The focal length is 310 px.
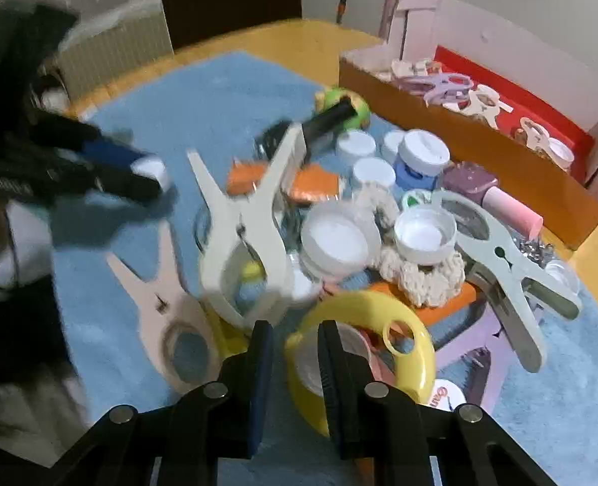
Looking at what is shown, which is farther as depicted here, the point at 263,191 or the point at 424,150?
the point at 424,150

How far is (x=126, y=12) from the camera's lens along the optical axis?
2.902ft

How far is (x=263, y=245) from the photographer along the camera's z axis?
5.72 inches

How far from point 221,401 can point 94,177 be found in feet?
0.463

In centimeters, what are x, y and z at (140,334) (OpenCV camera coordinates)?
(-8.0, 4.6, 13.7)

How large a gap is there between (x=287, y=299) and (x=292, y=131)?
0.101m

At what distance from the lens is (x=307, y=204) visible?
0.185 metres

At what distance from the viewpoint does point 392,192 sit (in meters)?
0.206

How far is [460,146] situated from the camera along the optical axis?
21.6 cm

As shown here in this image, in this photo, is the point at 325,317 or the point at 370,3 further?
the point at 370,3

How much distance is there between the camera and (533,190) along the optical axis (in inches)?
7.31

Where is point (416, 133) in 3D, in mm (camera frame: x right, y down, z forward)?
(90, -83, 215)

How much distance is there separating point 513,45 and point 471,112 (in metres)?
0.168

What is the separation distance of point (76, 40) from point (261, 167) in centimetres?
134.0

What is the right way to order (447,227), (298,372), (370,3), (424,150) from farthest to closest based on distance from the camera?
(370,3), (424,150), (447,227), (298,372)

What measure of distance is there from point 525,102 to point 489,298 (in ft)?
1.069

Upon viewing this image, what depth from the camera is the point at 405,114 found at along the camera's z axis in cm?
24.1

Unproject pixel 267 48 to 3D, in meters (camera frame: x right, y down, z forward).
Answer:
(-0.047, -0.303, 0.413)

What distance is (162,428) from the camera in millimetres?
65

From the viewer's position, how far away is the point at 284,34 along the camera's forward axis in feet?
1.502

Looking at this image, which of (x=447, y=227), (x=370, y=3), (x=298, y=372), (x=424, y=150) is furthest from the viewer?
(x=370, y=3)

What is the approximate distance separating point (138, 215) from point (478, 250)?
223mm

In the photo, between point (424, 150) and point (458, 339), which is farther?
point (424, 150)
